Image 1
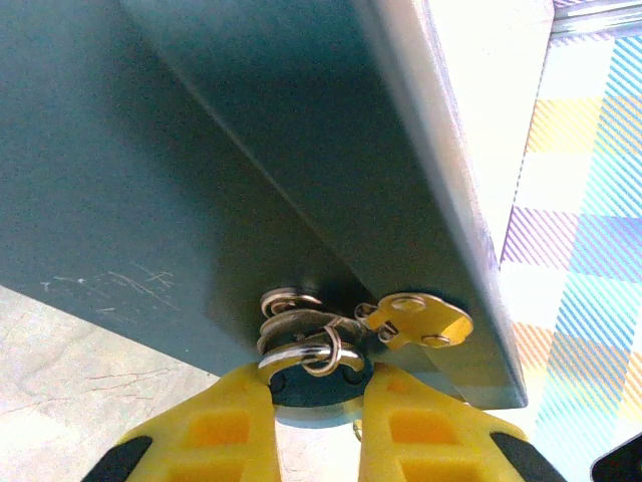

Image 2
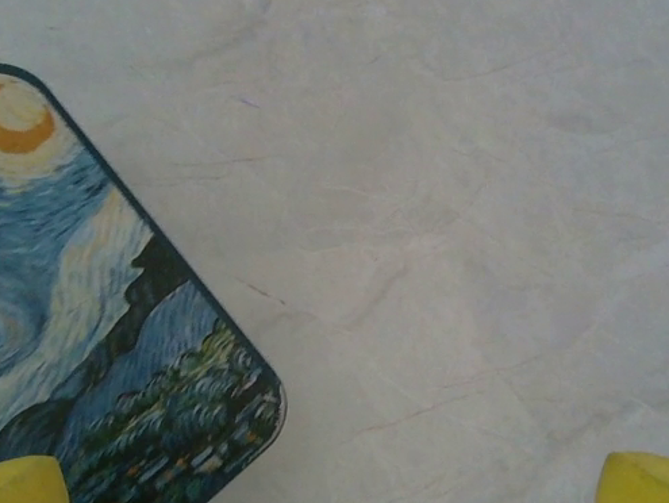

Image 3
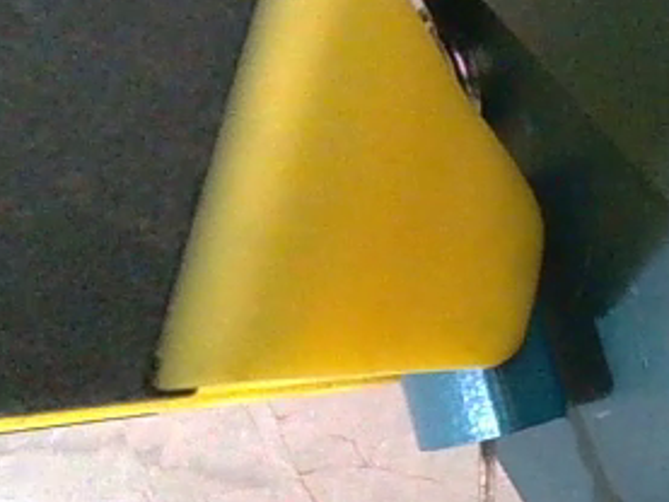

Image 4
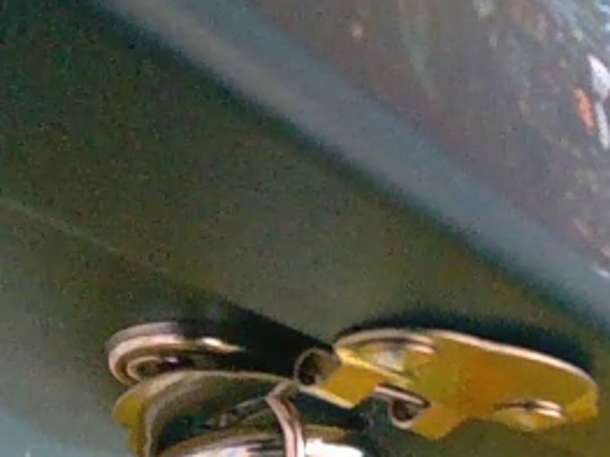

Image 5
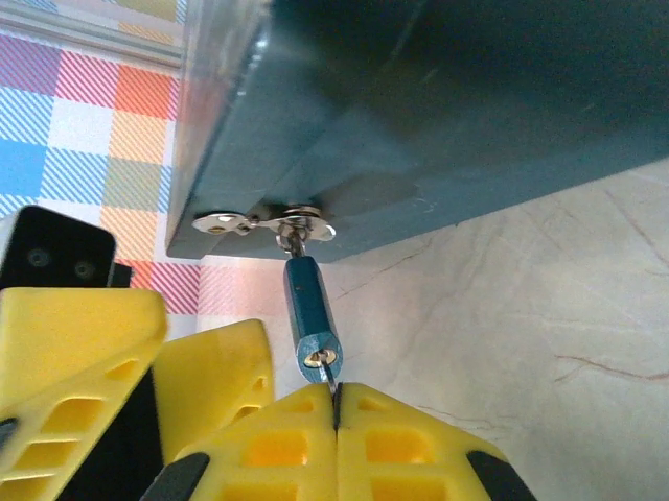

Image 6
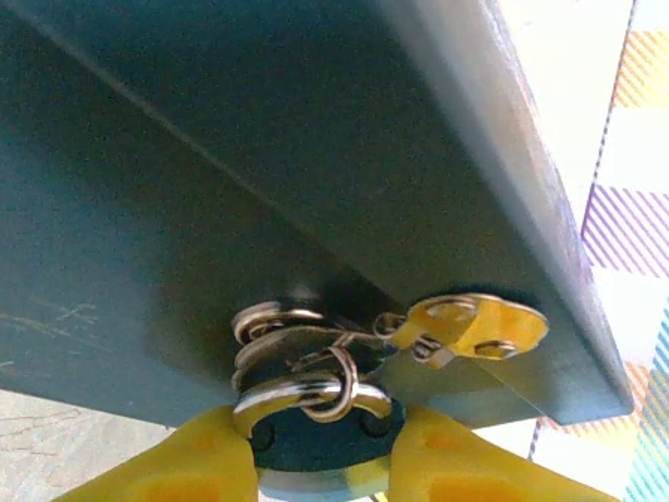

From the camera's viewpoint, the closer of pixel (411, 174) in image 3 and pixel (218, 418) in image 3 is pixel (411, 174) in image 3.
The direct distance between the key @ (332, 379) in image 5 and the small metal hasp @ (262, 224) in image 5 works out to 48 millimeters.
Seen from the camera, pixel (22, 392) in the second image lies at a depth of 127 millimeters.
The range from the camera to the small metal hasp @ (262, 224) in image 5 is 117 millimeters.
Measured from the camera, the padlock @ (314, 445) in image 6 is 87 millimeters away.
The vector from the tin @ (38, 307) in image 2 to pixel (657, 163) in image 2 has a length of 314 millimeters.
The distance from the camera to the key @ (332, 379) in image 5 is 96 millimeters.
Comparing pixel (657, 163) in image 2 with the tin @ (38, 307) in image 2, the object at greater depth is pixel (657, 163) in image 2.
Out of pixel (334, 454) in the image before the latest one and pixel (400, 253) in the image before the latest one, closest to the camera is pixel (334, 454) in the image before the latest one.
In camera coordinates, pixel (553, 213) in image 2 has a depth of 275 millimeters.
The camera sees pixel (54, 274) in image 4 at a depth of 69 millimeters.
